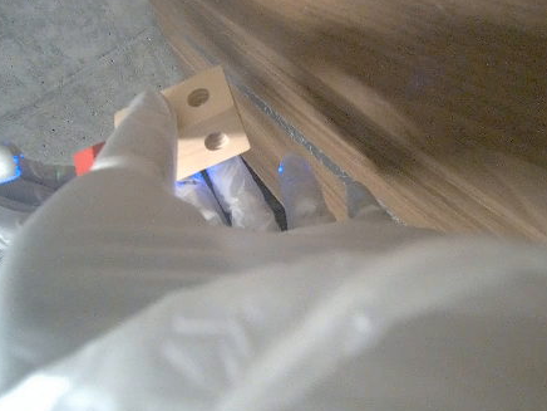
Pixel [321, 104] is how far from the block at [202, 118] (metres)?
0.137 meters.
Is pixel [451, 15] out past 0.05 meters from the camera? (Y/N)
Y.
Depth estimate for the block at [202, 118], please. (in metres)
0.123 meters.
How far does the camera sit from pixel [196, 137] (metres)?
0.123 meters.
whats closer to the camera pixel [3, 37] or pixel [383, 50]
Pixel [383, 50].
